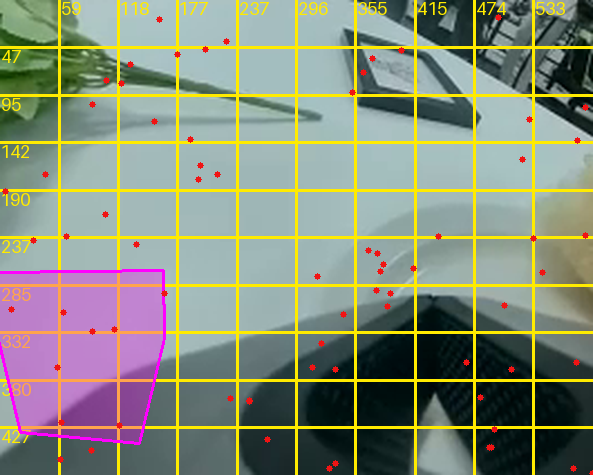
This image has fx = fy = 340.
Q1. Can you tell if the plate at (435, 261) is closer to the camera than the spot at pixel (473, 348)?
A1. No

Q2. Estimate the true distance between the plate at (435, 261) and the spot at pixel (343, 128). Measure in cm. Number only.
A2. 11.1

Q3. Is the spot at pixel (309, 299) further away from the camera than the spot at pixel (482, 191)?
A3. No

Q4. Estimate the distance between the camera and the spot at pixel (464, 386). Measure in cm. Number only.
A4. 9.4

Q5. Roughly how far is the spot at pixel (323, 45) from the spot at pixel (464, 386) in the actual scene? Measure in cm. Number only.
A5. 31.5

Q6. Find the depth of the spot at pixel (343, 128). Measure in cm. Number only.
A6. 21.3

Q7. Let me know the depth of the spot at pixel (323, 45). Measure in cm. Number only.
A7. 30.3

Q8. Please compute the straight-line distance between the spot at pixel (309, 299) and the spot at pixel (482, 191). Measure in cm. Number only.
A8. 13.7

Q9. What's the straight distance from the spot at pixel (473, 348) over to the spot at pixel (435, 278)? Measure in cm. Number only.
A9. 5.7

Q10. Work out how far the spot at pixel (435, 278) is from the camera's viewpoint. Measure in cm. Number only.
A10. 14.0

